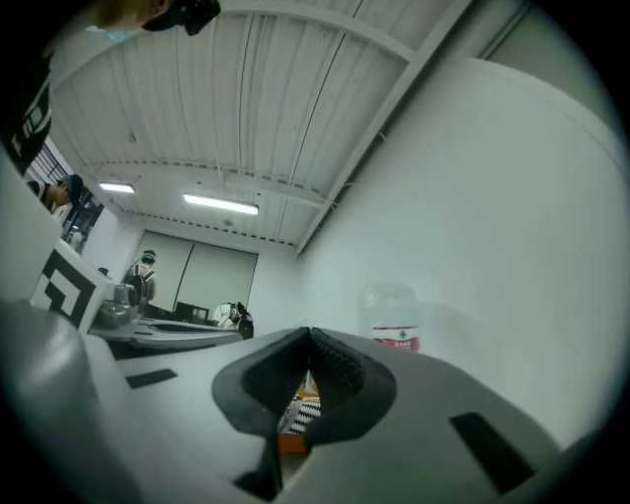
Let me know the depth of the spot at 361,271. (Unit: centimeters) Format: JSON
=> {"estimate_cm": 120.5}
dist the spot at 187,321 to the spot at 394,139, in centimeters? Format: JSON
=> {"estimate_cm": 399.2}
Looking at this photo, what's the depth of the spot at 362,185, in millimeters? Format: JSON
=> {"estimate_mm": 1491}
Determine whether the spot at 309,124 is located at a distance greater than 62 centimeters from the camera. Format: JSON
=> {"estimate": true}
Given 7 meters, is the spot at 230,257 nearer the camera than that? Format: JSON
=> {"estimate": true}
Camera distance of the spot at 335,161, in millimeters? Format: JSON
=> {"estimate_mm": 1645}
